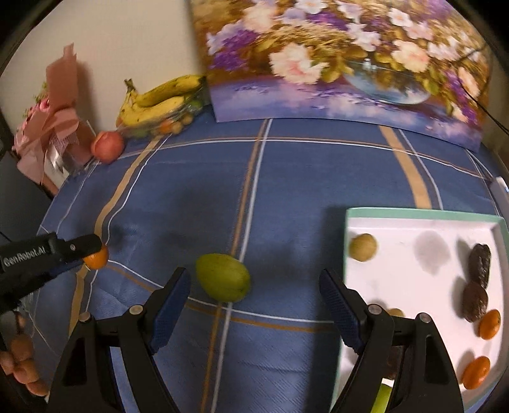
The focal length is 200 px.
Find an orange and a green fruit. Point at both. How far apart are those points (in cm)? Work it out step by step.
Orange: pixel (96, 258), depth ≈ 14.1 cm
Green fruit: pixel (222, 276), depth ≈ 14.0 cm
Gap across the image ≈ 13.0 cm
Depth gap = 14.1 - 14.0 = 0.1 cm
Straight-line distance = sqrt(gap across the image^2 + depth gap^2) = sqrt(13.0^2 + 0.1^2) = 13.0 cm
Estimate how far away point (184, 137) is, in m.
0.316
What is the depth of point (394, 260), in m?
0.146
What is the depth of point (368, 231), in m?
0.165
